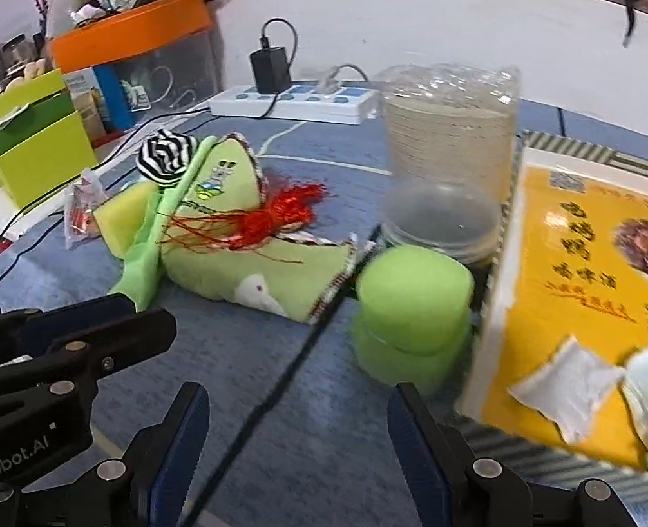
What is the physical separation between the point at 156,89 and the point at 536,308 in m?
0.670

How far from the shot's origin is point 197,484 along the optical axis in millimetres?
160

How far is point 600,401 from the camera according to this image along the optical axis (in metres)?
0.156

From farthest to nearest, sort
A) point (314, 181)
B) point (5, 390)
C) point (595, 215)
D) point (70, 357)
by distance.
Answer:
point (314, 181)
point (595, 215)
point (70, 357)
point (5, 390)

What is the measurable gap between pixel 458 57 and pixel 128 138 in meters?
0.519

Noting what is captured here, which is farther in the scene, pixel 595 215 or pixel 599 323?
pixel 595 215

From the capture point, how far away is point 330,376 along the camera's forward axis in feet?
0.672

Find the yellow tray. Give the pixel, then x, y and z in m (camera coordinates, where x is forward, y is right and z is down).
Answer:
(587, 258), at (0.243, 0.193, -0.007)

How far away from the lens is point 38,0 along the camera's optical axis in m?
0.582

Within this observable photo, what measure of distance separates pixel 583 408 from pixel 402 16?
22.33 inches

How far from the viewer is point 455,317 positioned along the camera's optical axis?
0.156 meters

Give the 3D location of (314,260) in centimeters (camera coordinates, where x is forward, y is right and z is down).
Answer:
(24.5, -0.6, -0.2)

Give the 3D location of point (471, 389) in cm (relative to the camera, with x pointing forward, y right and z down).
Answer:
(18.5, 7.6, 6.3)

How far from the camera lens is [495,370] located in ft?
0.628

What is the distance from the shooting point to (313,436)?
17.8cm

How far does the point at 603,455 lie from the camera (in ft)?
0.450

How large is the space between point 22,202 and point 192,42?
0.416 meters

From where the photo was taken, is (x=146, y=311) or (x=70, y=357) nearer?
(x=70, y=357)
